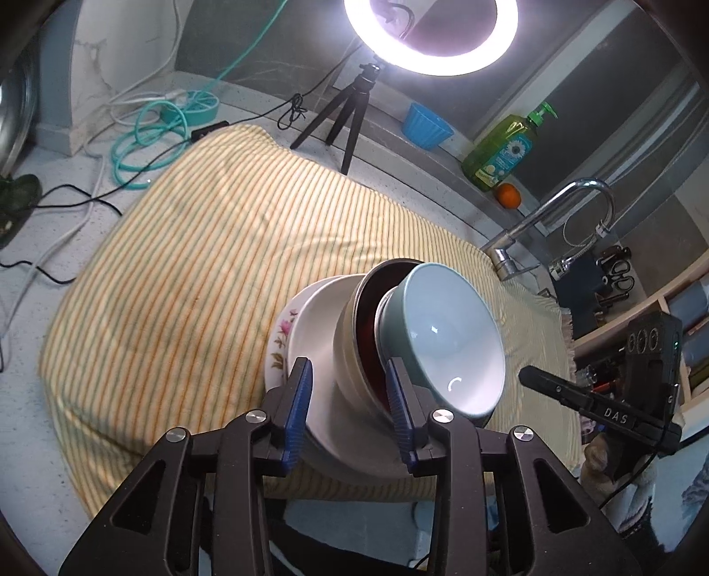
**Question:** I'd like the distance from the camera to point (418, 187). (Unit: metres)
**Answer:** 0.562

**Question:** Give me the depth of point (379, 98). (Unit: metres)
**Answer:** 0.507

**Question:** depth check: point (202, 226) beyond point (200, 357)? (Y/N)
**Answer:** Y.

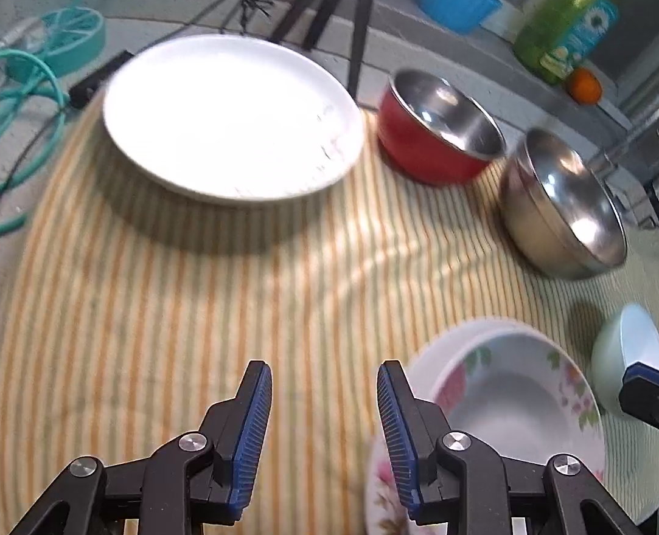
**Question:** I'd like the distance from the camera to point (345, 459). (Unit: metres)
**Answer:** 0.178

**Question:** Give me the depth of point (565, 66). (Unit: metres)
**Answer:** 0.416

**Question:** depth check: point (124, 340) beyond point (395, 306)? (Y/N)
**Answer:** N.

